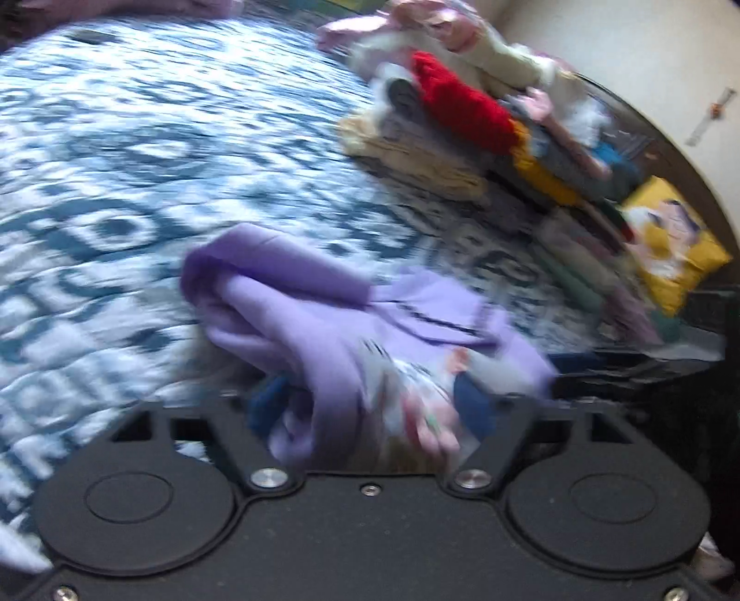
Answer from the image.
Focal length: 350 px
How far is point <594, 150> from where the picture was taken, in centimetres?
roughly 89.4 cm

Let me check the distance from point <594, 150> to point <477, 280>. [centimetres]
roughly 84.0 cm

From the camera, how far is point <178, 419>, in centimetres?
roughly 7.9 cm

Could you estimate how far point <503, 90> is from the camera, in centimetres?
roughly 91.1 cm

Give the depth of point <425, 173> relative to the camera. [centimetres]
roughly 57.6 cm

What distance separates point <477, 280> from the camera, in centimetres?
roughly 50.2 cm

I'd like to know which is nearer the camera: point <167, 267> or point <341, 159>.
point <167, 267>

